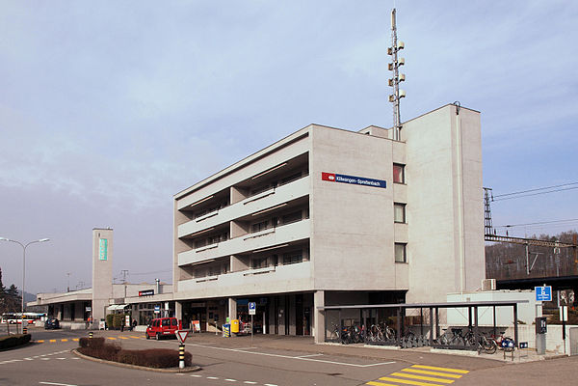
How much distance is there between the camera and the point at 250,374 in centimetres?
2170

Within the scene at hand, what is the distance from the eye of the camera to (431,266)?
39750 millimetres

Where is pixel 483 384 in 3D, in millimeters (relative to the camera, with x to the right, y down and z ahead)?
(6176, 6084, 18453)

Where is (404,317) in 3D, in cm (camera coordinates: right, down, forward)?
(752, 815, 3791)

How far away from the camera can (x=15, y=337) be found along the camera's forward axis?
4191 cm

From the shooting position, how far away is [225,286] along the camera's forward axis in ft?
165

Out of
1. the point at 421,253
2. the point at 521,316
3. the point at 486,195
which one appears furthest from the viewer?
the point at 486,195

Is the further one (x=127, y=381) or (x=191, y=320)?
(x=191, y=320)

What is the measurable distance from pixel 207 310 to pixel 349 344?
29.2m

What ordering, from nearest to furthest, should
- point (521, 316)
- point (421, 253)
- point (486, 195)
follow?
point (521, 316)
point (421, 253)
point (486, 195)

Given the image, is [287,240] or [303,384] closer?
[303,384]

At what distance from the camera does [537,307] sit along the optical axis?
102 ft

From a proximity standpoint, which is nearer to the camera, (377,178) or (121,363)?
(121,363)

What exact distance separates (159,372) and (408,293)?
2350 centimetres

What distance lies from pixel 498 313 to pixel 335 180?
13186 millimetres

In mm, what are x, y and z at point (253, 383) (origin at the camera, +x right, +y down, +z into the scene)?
(-1158, 6263, 19094)

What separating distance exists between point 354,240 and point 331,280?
3.20 meters

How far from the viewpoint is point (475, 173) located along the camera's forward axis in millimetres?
39844

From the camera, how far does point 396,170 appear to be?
42.7 meters

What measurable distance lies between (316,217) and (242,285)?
12.2 metres

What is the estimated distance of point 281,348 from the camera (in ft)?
114

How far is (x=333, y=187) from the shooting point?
128ft

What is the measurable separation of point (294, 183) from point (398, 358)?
17269 mm
